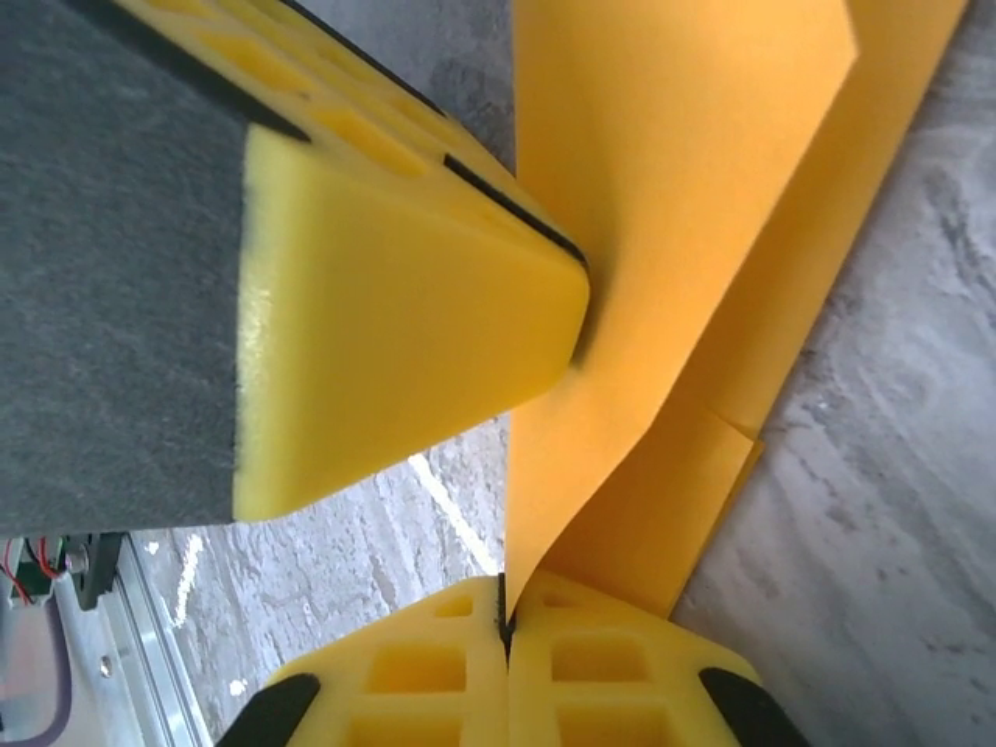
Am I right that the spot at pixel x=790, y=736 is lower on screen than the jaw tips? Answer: yes
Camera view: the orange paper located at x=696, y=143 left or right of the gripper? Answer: right
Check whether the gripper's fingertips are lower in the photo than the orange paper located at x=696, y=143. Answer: yes
